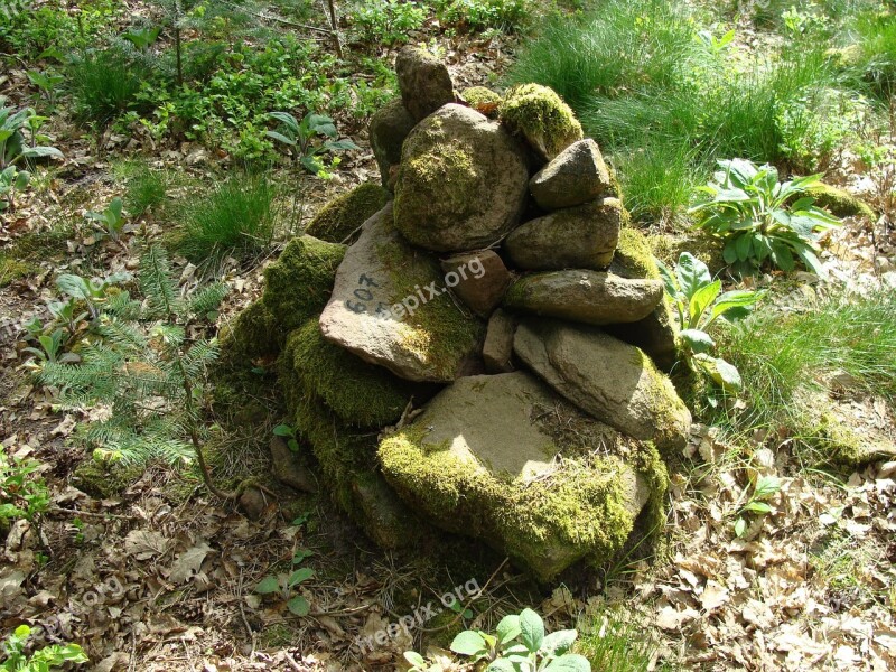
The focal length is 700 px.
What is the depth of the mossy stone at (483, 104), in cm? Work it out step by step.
Edges: (460, 91), (499, 110)
True size ≈ 20.8 cm
Apparent size = √((499 - 460)² + (110 - 91)²) = 43 px
Depth = focal length · true size / apparent size = 700 · 20.8 / 43 = 338.6 cm
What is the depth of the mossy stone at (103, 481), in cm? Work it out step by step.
Edges: (74, 469), (138, 479)
True size ≈ 29.8 cm
Apparent size = √((138 - 74)² + (479 - 469)²) = 65 px
Depth = focal length · true size / apparent size = 700 · 29.8 / 65 = 320.9 cm
